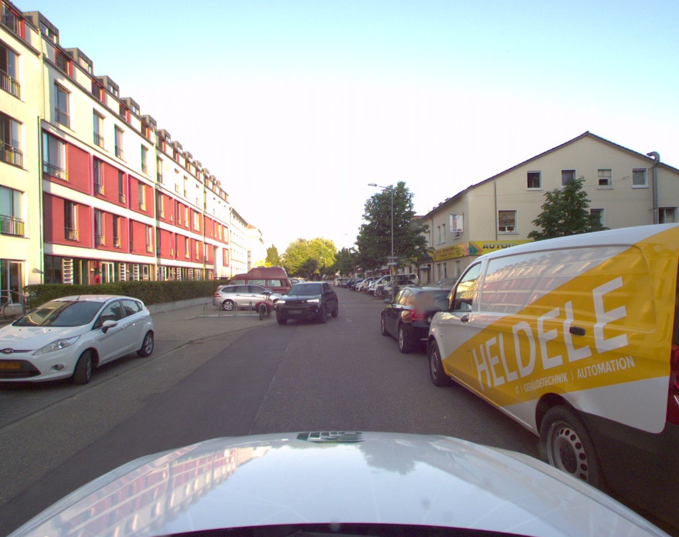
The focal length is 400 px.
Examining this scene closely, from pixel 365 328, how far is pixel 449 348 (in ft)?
25.0

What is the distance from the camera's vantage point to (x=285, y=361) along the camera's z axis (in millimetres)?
7634

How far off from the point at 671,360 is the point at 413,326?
609cm

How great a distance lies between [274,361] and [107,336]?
124 inches

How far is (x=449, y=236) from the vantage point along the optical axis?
116 ft

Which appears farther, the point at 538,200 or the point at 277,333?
the point at 538,200

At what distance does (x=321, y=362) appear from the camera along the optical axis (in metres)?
7.55

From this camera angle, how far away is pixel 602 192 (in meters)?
30.6

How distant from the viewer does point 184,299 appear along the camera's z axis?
80.8 feet

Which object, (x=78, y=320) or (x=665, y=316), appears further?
(x=78, y=320)

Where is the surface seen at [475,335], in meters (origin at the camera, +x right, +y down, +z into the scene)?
(1.44, 0.71, 4.31)

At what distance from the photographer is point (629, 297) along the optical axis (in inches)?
91.1

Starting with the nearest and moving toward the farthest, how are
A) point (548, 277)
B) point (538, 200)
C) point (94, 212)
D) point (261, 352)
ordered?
point (548, 277), point (261, 352), point (94, 212), point (538, 200)

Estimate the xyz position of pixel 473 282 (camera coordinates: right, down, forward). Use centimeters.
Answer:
(149, 16, 457)

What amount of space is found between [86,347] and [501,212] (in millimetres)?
29510

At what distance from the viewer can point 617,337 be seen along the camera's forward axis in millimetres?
2309

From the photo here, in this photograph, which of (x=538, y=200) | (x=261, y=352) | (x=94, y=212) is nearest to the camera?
(x=261, y=352)

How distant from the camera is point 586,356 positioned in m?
2.53

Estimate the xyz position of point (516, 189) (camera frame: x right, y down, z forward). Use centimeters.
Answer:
(1298, -571, 3037)

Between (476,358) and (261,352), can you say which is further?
(261,352)

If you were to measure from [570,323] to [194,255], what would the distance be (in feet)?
159

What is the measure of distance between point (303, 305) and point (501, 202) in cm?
2171

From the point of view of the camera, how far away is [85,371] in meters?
6.58
